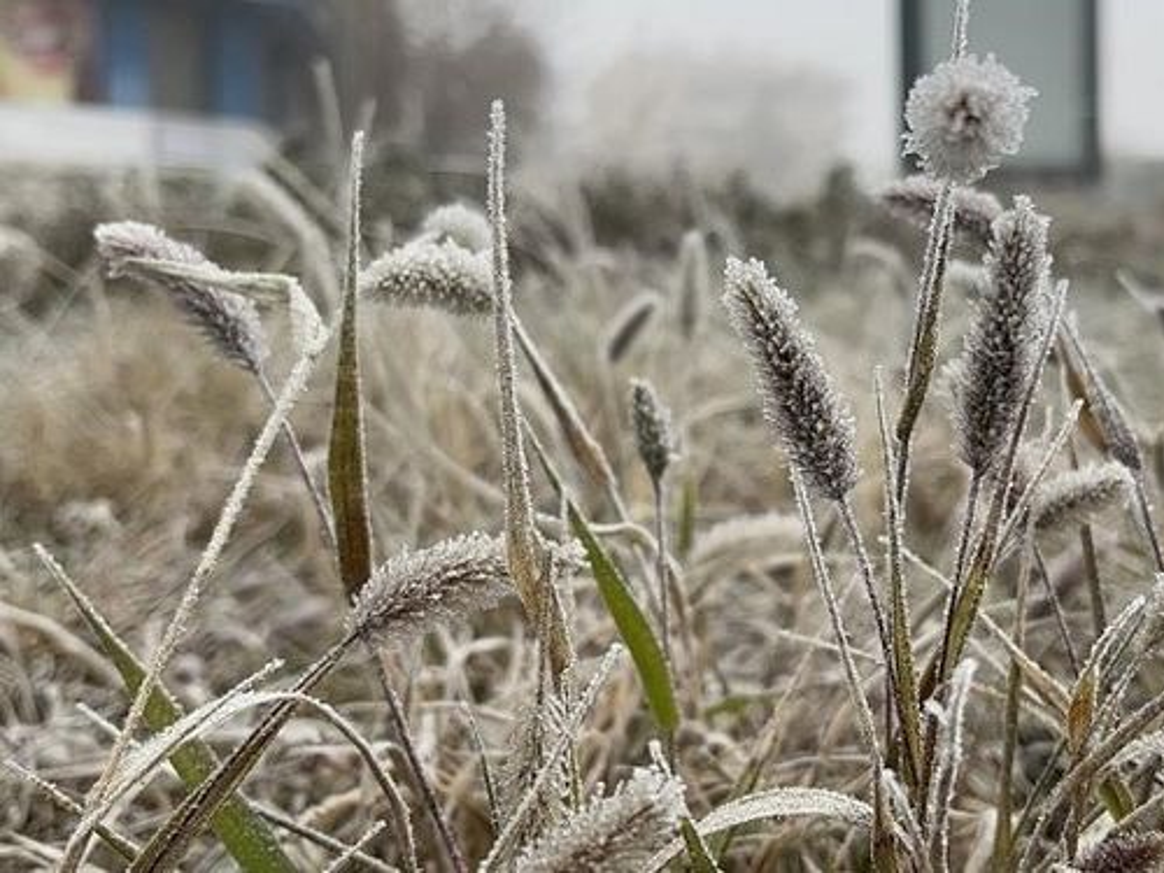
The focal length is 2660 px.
Estimate how far the frozen plant stem at (x=506, y=399) lies from the grass seed head at (x=1002, y=338) in the physical scene. Use centimetres.
=> 9.8
Does the frozen plant stem at (x=506, y=399) or the slender leaf blade at (x=629, y=627) sit farther from the camera?
=> slender leaf blade
i need the depth for the green grass blade at (x=350, y=424)
Use centimetres.
=> 57.1
Q: distance between the green grass blade at (x=350, y=424) and the slender leaf blade at (x=629, y=627) (centimetres)?
=> 9.8
Please compare point (x=40, y=748) and point (x=799, y=373) and say which is nearer to the camera.
=> point (x=799, y=373)
Depth of the grass seed head at (x=1002, y=338) from the viewer (centimetres)?
=> 51.0
Let me know the depth of point (x=944, y=157). Use centimetres.
=> 47.1
So how far away from us is point (x=750, y=320) in this picture (centimetres)?
=> 51.1
